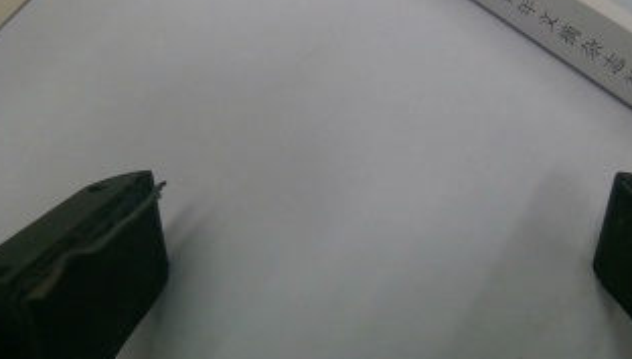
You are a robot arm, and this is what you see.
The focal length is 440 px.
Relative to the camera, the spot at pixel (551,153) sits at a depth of 0.10 m.
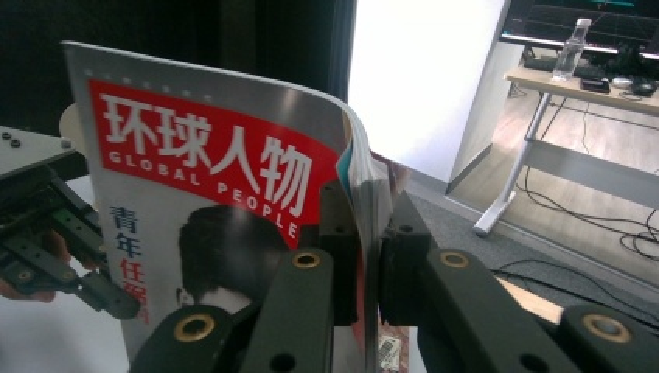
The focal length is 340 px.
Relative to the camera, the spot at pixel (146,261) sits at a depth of 0.20 m.
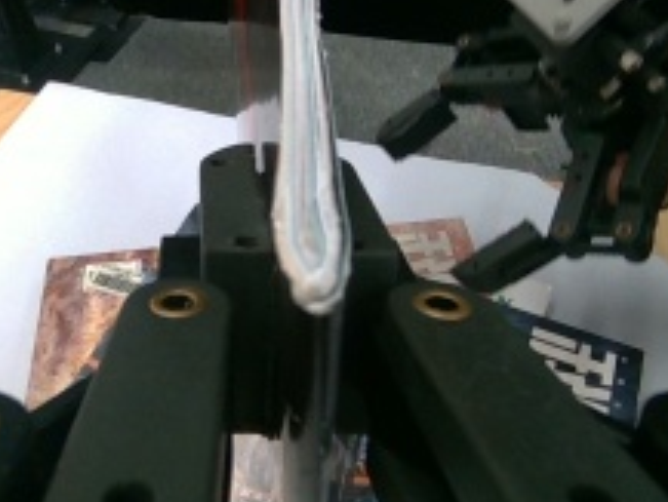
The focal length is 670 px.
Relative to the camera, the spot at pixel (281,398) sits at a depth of 0.09 m.
